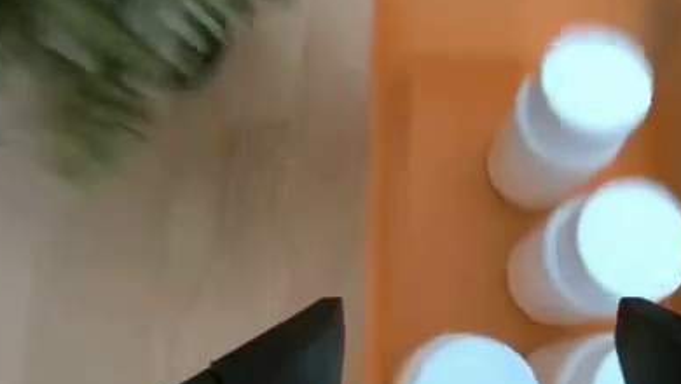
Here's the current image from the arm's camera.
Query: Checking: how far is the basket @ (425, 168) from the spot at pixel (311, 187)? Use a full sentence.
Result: The direct distance between the basket @ (425, 168) and the spot at pixel (311, 187) works out to 4.7 cm.
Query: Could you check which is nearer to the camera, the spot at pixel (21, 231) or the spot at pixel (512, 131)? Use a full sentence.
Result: Of the spot at pixel (21, 231) and the spot at pixel (512, 131), the camera is closer to the spot at pixel (512, 131).
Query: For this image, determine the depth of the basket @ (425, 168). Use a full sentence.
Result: The range from the camera to the basket @ (425, 168) is 23.7 cm.
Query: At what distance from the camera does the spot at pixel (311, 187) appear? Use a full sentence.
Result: The spot at pixel (311, 187) has a depth from the camera of 23.7 cm.
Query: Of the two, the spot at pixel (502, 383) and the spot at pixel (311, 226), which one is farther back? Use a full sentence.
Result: In terms of distance to the camera, between the spot at pixel (502, 383) and the spot at pixel (311, 226) the larger belongs to the spot at pixel (311, 226).
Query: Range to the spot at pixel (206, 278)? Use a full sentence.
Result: The camera is separated from the spot at pixel (206, 278) by 22.7 cm.
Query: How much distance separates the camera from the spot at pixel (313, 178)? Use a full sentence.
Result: In this image, the depth of the spot at pixel (313, 178) is roughly 23.8 cm.
